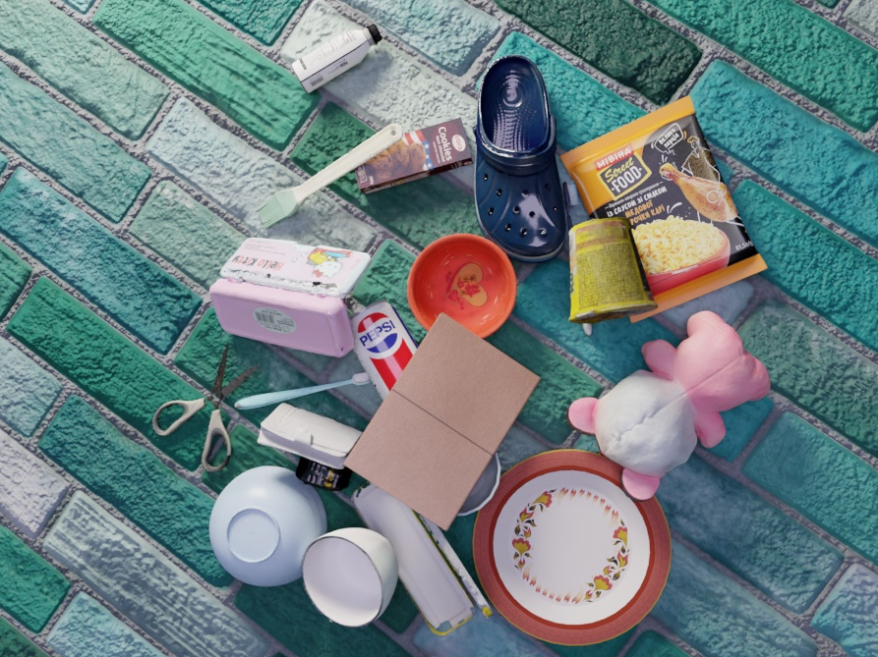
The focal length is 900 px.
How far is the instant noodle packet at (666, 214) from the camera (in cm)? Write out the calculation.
Edge pixels: (627, 123), (704, 294)
Actual span parallel to the image plane ≈ 22.1 cm
Apparent span = √((704 - 627)² + (294 - 123)²) = 188 px
Distance = focal length · actual span / apparent span = 900 · 22.1 / 188 = 105.8 cm
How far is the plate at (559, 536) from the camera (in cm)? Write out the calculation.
Edge pixels: (472, 547), (671, 547)
Actual span parallel to the image plane ≈ 23.5 cm
Apparent span = 671 - 472 = 199 px
Distance = focal length · actual span / apparent span = 900 · 23.5 / 199 = 106.3 cm
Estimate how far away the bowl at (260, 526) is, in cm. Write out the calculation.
Edge pixels: (267, 466), (267, 586)
Actual span parallel to the image plane ≈ 14.8 cm
Apparent span = 586 - 466 = 120 px
Distance = focal length · actual span / apparent span = 900 · 14.8 / 120 = 111.0 cm
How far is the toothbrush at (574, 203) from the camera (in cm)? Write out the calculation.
Edge pixels: (568, 182), (586, 336)
Actual span parallel to the image plane ≈ 18.5 cm
Apparent span = √((586 - 568)² + (336 - 182)²) = 155 px
Distance = focal length · actual span / apparent span = 900 · 18.5 / 155 = 107.4 cm
